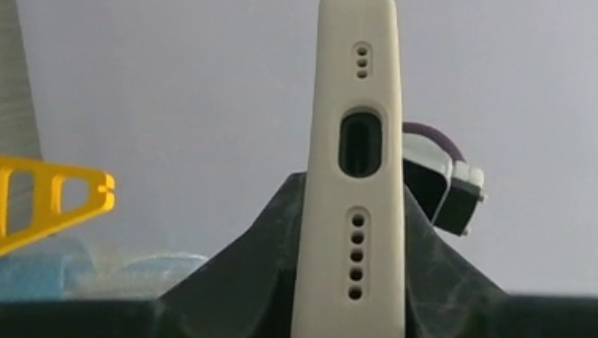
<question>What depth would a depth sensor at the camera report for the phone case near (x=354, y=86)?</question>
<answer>The phone case near (x=354, y=86) sits about 10.5 centimetres away.</answer>
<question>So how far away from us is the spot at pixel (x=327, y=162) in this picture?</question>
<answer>The spot at pixel (x=327, y=162) sits about 9.7 centimetres away.</answer>
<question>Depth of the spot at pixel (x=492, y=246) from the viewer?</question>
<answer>Close to 83.7 centimetres.</answer>
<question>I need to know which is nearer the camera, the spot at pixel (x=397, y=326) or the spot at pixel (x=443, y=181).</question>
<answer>The nearer one is the spot at pixel (x=397, y=326).</answer>
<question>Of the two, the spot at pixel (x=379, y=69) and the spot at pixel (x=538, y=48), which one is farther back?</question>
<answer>The spot at pixel (x=538, y=48) is further.</answer>
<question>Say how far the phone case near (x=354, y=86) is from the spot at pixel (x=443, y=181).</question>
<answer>Somewhere around 19.1 centimetres.</answer>
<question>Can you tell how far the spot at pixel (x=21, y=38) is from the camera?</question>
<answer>It's roughly 80.9 centimetres from the lens.</answer>
